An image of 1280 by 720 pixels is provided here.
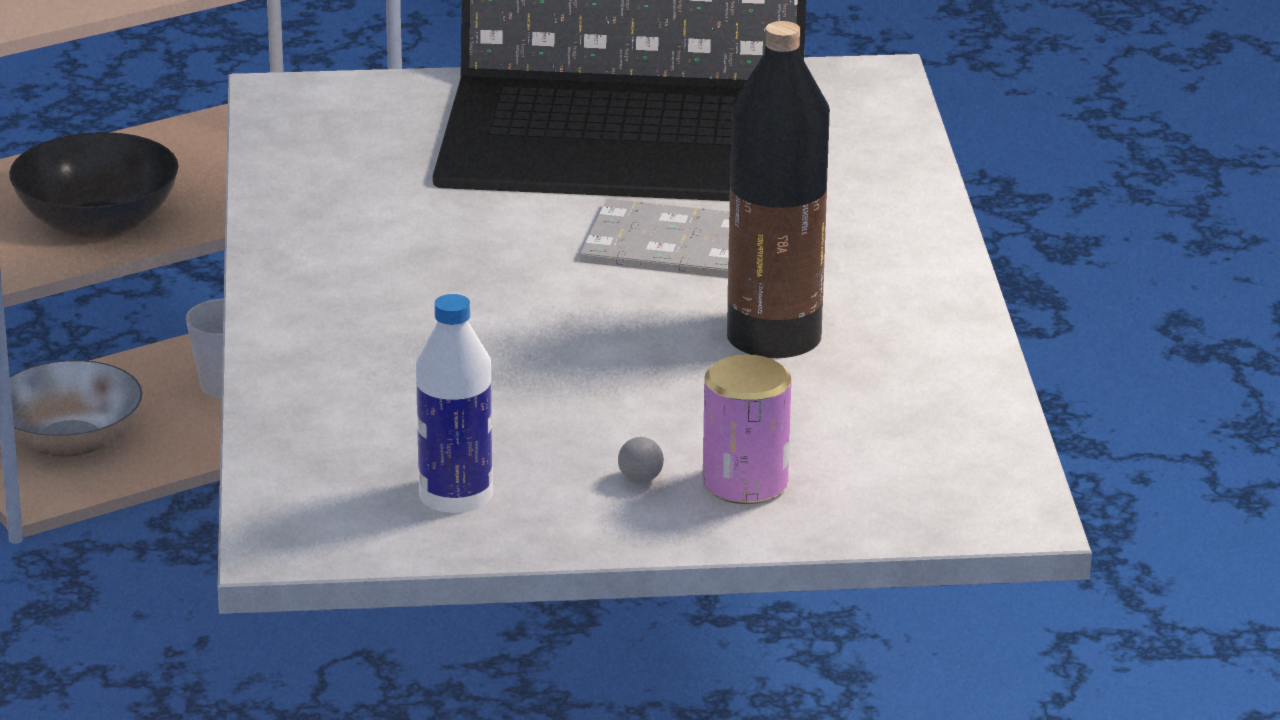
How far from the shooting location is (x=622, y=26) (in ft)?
13.013

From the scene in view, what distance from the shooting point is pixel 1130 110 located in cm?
541.1

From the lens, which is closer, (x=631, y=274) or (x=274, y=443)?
(x=274, y=443)

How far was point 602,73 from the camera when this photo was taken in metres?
3.982

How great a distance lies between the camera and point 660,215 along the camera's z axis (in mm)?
3730

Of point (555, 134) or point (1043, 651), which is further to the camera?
point (1043, 651)

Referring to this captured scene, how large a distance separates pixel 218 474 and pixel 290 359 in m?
1.045

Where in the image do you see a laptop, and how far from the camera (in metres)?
(603,95), 3.955 metres

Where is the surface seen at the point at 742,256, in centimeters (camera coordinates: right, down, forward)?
(9.3, -9.4, 347.0)

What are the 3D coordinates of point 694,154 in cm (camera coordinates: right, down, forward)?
(5.5, -20.6, 384.0)

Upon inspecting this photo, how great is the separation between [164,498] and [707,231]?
104.1 centimetres

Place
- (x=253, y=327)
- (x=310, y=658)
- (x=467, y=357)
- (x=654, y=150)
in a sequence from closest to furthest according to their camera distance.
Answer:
(x=467, y=357) → (x=253, y=327) → (x=654, y=150) → (x=310, y=658)

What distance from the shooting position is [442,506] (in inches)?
128.71

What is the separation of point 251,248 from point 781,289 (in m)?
0.547

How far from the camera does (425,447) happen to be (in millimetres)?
3251

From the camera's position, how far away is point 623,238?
12.100 feet

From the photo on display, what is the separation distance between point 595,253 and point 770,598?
77.2 centimetres

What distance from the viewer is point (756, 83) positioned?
11.159 feet

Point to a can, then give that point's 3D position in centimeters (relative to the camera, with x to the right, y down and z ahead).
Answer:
(746, 429), at (9.0, 5.9, 324.5)
